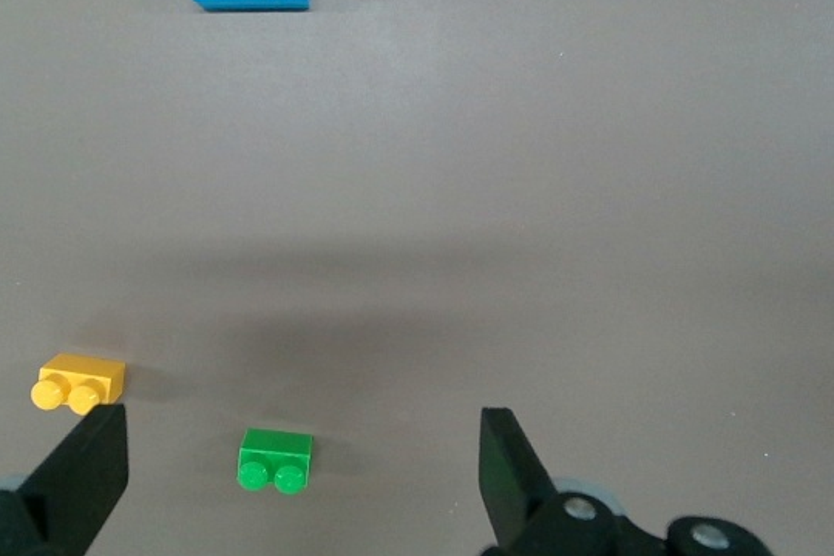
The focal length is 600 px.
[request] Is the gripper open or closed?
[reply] It is open.
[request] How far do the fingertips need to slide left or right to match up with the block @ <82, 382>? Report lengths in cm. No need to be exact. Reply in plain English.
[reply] 22 cm to the left.
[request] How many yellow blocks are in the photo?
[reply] There is one yellow block.
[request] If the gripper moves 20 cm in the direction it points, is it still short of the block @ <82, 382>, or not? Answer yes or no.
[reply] yes
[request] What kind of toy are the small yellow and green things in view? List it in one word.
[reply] Blocks
